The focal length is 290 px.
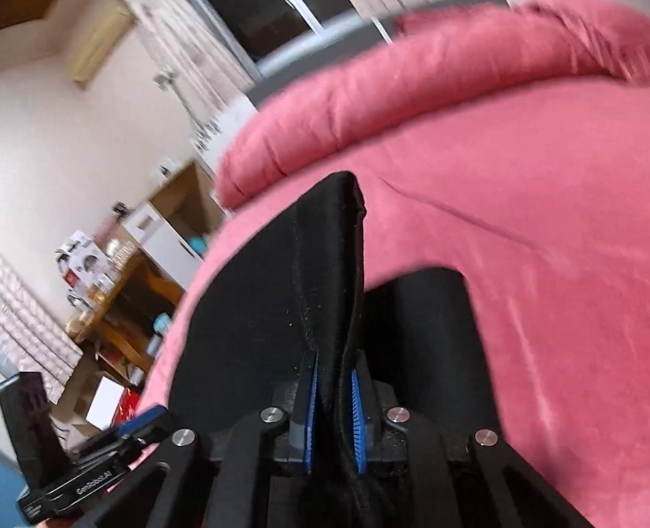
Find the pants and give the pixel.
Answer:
(330, 260)

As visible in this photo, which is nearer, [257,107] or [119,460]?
[119,460]

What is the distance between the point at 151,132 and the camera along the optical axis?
6.206 ft

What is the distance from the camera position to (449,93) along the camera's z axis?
51.3cm

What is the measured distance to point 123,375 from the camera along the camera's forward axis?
1139 millimetres

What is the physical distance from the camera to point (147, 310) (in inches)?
60.59

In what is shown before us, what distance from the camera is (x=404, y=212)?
34.2cm

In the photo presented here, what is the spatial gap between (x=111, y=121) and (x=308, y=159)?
231.9cm

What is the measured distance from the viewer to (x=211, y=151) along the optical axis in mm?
1889

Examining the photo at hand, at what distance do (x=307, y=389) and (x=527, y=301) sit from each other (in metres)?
0.185

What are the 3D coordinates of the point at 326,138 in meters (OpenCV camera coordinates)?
(0.002, -0.302, 0.644)

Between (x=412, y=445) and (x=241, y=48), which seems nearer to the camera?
(x=412, y=445)

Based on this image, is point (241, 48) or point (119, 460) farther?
point (241, 48)

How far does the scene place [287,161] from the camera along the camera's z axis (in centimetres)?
70.6

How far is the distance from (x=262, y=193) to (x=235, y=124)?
130.2cm

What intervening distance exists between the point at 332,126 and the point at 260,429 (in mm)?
666

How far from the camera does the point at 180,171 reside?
1947 millimetres

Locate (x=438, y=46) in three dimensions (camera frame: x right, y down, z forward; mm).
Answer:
(251, -500, 479)
